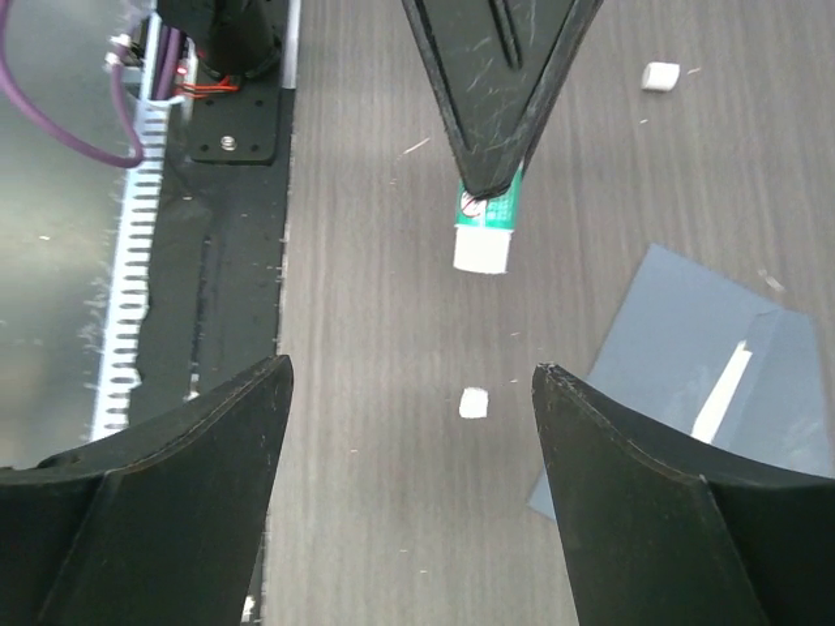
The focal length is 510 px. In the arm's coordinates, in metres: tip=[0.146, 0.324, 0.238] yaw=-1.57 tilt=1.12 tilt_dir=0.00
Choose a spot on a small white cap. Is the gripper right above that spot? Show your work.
Small white cap: pixel (483, 248)
Going straight down, the gripper lands at: (411, 414)
Error right in the image ~ 0.023 m
Error up in the image ~ 0.040 m
Image right, in the arm's axes = (cos(yaw), sin(yaw)) = (cos(-1.57), sin(-1.57)) = (0.001, -1.000)
Image up, in the arm's axes = (-sin(yaw), cos(yaw)) = (1.000, 0.001)
Move = error right * image right + error up * image up = 0.023 * (0.001, -1.000) + 0.040 * (1.000, 0.001) = (0.040, -0.023) m
New position = tip + move = (0.146, 0.324) + (0.040, -0.023) = (0.186, 0.301) m
Distance to move = sqrt(0.040**2 + (-0.023)**2) = 0.046 m
Lined up (within 0.02 m)? 0.046 >= 0.02, so no
